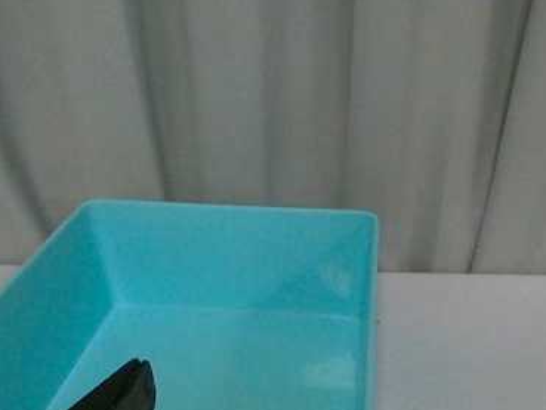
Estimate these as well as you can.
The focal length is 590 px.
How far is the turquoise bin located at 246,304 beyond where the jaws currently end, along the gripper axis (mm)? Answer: ~342 millimeters
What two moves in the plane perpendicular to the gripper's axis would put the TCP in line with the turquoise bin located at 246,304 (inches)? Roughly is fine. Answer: 3 inches to the left, then 9 inches down
